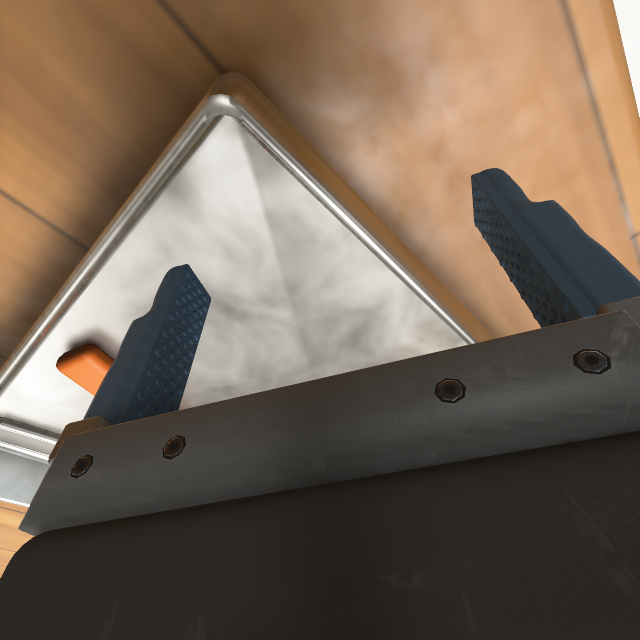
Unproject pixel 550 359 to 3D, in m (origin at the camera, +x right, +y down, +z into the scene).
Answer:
(0.036, 0.006, 0.060)

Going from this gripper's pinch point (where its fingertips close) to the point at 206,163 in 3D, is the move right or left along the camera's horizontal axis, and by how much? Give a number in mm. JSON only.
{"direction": "left", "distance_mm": 56}

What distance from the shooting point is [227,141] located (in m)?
0.177

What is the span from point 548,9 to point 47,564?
0.763 feet

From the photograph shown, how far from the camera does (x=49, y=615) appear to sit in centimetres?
5.6

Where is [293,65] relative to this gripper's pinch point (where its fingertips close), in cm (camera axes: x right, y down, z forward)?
(-1.4, -7.7, 1.1)

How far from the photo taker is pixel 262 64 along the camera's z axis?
0.531 feet

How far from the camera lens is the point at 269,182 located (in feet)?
0.625

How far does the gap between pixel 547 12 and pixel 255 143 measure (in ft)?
0.429

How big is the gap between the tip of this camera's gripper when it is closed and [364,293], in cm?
9.4

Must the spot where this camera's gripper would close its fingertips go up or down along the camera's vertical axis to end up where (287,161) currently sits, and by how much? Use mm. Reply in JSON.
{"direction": "up", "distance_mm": 29}

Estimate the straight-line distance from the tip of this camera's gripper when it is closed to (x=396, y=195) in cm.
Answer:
7.4

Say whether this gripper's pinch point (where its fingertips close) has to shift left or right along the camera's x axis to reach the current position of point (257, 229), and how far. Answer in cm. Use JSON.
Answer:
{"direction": "left", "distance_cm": 3.6}

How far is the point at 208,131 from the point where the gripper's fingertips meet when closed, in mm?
78

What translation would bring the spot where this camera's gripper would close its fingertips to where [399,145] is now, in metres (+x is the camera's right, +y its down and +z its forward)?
(0.036, -0.055, 0.036)

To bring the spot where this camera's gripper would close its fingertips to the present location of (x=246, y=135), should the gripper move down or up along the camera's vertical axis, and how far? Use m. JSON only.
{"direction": "up", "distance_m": 0.054}

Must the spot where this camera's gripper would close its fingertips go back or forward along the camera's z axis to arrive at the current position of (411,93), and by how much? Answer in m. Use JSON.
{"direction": "forward", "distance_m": 0.021}

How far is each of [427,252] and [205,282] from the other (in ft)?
0.435

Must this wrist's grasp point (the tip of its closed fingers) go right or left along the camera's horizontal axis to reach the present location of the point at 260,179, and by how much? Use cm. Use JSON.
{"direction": "left", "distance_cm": 3.2}

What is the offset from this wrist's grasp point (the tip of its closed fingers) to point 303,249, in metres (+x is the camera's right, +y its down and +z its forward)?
(-0.012, -0.010, 0.066)
